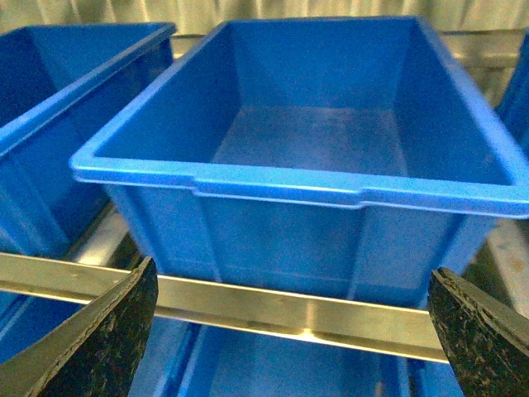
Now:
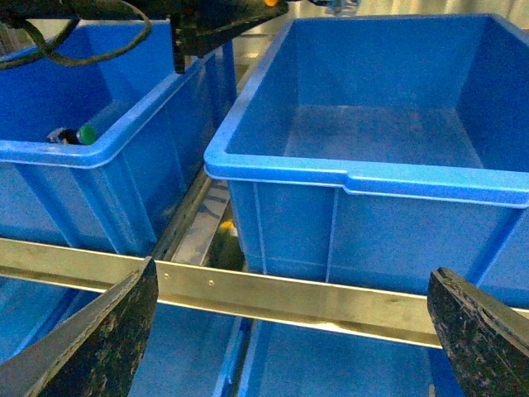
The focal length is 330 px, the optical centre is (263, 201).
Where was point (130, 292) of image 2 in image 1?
on the gripper
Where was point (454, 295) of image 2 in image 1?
on the gripper
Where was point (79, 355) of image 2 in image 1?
on the gripper
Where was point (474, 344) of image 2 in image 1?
on the gripper
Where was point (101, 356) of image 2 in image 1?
on the gripper
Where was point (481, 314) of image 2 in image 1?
on the gripper
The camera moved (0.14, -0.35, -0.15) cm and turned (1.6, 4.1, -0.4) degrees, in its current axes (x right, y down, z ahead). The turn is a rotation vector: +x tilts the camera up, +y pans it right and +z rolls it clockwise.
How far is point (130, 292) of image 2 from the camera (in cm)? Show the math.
Match in image 1: it moves with the camera, so can't triangulate
Depth: about 8.2 cm
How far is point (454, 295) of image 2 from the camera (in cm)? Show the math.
Match in image 1: it moves with the camera, so can't triangulate
Depth: about 8.5 cm
